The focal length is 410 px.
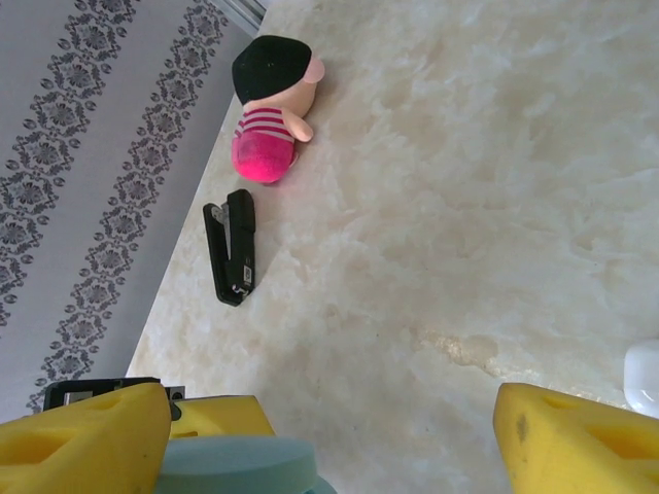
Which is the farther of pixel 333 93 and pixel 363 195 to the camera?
pixel 333 93

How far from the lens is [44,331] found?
60.4 centimetres

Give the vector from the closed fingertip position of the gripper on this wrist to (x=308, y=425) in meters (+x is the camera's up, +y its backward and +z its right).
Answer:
(-0.132, -0.295, -0.021)

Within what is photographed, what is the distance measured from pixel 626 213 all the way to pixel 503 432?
0.245m

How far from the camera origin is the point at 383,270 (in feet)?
1.254

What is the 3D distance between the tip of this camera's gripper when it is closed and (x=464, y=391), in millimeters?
243

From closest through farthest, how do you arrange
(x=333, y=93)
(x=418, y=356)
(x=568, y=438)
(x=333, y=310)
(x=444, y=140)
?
(x=568, y=438) < (x=418, y=356) < (x=444, y=140) < (x=333, y=310) < (x=333, y=93)

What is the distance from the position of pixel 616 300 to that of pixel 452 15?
322 millimetres

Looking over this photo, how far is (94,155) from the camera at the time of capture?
0.606m

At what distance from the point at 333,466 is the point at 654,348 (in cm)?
26.2

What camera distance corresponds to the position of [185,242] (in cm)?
64.6

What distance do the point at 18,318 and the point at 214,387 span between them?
12.85 inches

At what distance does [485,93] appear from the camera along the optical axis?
0.364 metres

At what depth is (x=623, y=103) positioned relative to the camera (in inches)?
11.31

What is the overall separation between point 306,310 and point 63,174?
42.9cm

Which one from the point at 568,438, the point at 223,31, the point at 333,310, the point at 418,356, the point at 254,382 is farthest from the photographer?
the point at 223,31

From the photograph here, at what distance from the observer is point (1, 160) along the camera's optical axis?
531 mm

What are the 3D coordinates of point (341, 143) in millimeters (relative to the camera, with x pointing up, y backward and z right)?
(125, -471, 13)

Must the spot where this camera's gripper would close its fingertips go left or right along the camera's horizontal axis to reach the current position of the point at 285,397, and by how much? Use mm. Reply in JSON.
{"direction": "left", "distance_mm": 46}

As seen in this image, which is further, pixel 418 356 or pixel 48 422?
pixel 418 356

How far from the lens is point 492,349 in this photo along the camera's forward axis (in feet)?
0.980

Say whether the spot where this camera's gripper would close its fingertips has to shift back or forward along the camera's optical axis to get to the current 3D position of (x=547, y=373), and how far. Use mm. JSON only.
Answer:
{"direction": "forward", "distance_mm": 178}

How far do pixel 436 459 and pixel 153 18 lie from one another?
0.706 metres

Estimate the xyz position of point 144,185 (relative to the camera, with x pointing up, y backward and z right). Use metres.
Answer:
(0.108, -0.665, -0.305)

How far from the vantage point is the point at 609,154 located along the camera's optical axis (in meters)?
0.284

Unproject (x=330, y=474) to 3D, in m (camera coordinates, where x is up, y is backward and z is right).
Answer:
(-0.198, -0.357, 0.000)

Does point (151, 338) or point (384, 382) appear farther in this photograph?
point (151, 338)
